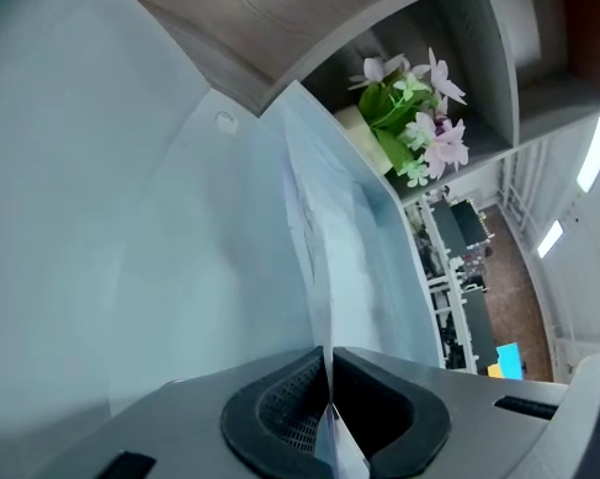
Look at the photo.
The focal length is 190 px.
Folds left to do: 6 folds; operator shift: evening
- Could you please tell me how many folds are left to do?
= 6 folds
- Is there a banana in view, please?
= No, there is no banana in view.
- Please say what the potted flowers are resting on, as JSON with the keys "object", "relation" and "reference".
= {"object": "potted flowers", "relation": "on", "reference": "shelf"}
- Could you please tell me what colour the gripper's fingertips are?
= Black
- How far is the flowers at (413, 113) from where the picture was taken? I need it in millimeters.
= 175
